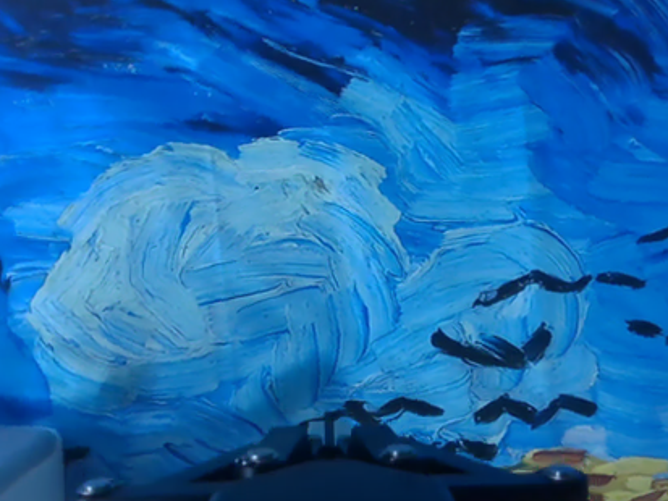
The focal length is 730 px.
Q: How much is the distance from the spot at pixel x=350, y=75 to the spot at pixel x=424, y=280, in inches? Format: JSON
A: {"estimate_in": 5.1}
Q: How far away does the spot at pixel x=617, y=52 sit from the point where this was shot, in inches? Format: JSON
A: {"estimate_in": 16.9}
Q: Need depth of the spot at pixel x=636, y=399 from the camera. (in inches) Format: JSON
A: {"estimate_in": 17.0}
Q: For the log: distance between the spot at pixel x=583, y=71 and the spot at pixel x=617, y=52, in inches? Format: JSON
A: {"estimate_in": 0.9}
